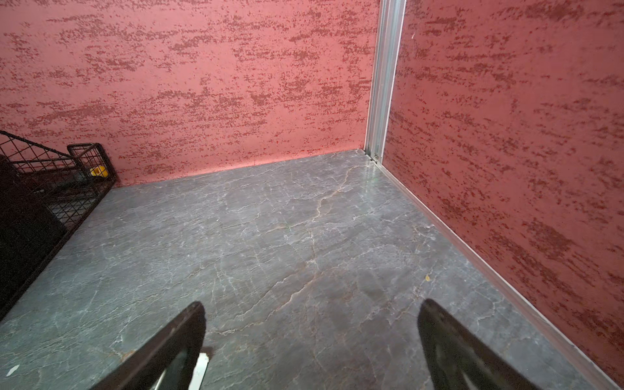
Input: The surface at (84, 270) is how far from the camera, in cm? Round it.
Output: approx. 26 centimeters
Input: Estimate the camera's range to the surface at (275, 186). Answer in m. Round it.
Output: approx. 0.39 meters
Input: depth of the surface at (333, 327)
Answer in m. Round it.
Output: approx. 0.20 meters
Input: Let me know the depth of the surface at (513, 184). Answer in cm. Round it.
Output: approx. 25 centimeters
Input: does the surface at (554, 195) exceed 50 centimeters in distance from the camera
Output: no
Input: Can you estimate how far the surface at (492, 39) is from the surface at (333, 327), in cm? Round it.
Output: approx. 34 centimeters
